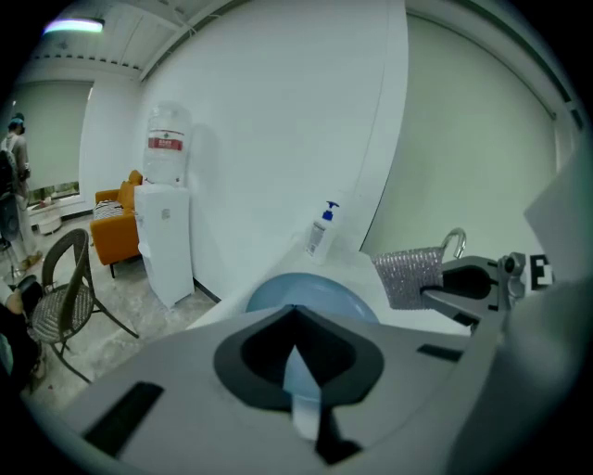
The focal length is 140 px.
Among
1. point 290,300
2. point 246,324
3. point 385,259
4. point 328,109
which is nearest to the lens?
point 246,324

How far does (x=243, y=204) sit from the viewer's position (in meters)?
0.637

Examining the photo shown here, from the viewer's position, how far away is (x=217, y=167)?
647 mm

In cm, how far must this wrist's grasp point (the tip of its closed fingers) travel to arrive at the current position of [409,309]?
19.3

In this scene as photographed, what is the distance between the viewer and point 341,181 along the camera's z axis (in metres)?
0.463

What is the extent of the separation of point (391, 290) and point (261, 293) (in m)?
0.216

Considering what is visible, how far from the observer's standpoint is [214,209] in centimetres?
71.8

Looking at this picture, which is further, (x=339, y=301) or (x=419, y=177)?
(x=419, y=177)

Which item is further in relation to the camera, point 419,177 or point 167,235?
point 167,235

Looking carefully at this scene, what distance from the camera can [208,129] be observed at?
24.15 inches

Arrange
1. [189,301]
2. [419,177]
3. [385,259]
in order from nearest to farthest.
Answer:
[385,259]
[419,177]
[189,301]

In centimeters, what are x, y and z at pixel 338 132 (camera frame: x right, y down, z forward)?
(15.2, -37.5, 41.9)

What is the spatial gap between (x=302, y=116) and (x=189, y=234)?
101.4 centimetres

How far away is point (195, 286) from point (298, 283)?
1211mm

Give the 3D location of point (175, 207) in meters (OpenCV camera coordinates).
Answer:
(-0.709, -0.176, 0.666)

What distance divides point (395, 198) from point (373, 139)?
0.279 metres

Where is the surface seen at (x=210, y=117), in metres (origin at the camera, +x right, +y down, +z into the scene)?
(-0.497, -0.700, 0.590)

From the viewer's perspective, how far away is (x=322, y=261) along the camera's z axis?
449 millimetres

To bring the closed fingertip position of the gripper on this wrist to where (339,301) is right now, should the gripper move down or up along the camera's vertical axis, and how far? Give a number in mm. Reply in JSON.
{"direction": "down", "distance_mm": 90}

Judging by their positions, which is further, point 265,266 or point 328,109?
point 328,109

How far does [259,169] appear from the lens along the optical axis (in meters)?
0.563

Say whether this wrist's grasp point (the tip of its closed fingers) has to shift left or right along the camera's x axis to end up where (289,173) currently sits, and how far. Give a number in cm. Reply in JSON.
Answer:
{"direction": "left", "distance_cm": 3.3}

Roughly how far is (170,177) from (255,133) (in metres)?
0.564

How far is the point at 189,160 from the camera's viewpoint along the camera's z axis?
2.367ft

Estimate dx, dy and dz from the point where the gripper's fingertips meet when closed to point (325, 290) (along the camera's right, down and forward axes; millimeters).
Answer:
(60, 69, 194)

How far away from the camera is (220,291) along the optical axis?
89.4 cm

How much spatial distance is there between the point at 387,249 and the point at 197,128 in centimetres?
128.9
